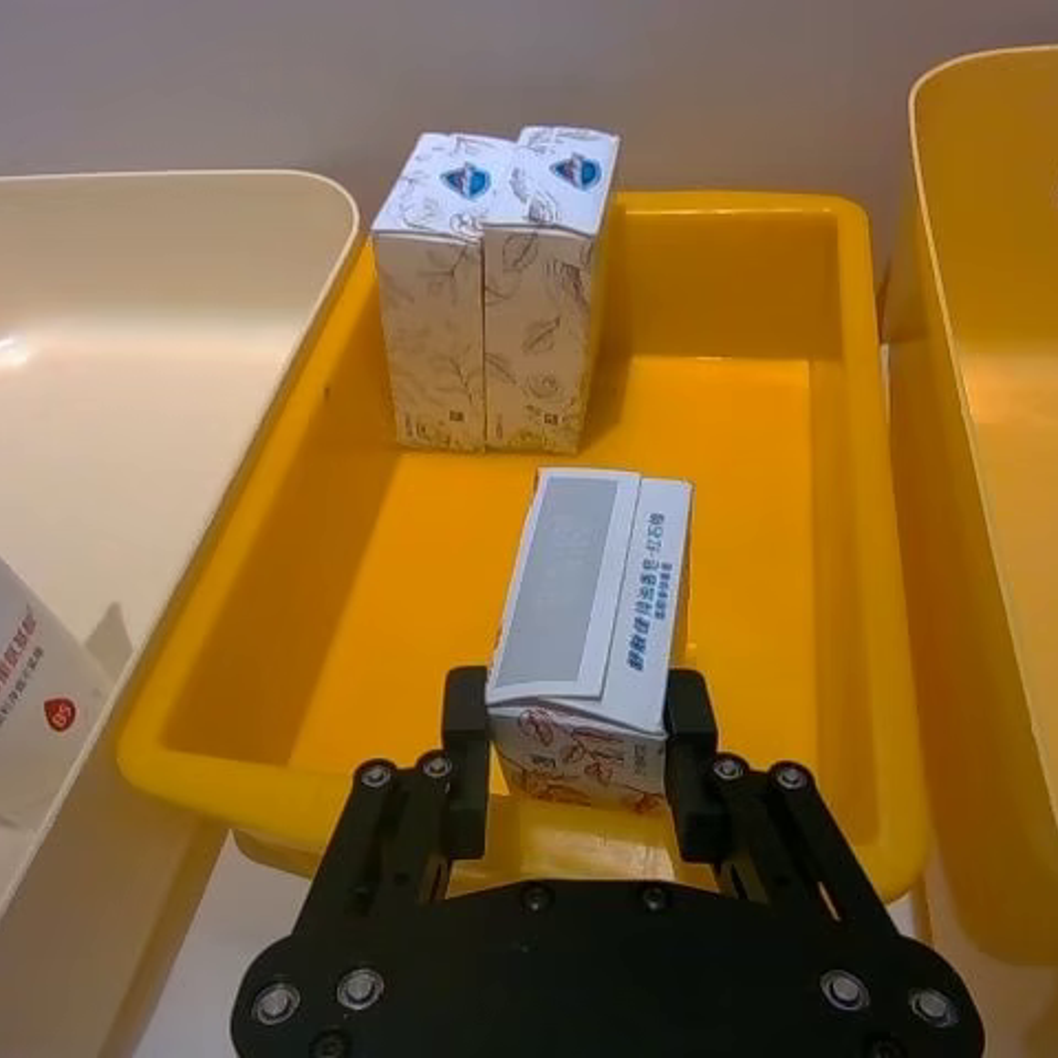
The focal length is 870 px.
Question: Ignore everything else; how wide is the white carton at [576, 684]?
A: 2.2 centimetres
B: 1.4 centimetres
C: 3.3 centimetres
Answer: C

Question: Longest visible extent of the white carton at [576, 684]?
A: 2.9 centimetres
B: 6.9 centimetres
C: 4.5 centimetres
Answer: B

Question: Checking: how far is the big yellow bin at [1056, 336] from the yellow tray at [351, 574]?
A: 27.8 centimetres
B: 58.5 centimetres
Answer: A

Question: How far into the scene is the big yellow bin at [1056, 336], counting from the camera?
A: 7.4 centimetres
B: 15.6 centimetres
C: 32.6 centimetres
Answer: C

